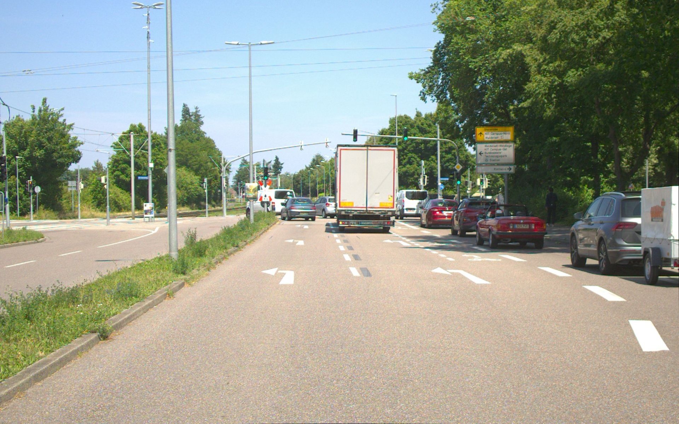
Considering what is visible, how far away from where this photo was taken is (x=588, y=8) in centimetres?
4979

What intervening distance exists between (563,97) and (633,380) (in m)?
40.6

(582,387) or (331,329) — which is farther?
(331,329)

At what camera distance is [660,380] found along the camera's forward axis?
9.91 m

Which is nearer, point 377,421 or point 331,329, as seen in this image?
point 377,421

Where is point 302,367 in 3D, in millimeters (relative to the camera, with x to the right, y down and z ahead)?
(-304, 1412, 10747)

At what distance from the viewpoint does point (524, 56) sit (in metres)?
55.3

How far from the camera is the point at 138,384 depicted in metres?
9.87

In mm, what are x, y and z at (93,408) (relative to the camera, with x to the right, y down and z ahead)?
(-1741, 1430, 8652)

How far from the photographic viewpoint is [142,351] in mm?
11910

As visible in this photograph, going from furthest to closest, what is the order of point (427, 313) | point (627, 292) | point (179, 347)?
1. point (627, 292)
2. point (427, 313)
3. point (179, 347)

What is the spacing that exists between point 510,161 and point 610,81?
24.8 metres

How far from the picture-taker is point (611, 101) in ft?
167

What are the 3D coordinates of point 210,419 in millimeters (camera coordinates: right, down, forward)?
(-859, 1427, 8211)

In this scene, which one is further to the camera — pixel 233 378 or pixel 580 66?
pixel 580 66

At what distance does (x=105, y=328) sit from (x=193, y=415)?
4518 millimetres

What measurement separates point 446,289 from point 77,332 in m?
8.66

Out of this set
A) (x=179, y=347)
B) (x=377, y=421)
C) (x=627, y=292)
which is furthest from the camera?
(x=627, y=292)

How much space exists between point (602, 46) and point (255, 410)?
141 feet

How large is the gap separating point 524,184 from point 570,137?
12.3 metres

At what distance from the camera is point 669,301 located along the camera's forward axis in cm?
1763

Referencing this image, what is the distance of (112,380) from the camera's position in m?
10.1

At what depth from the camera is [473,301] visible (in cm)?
1742
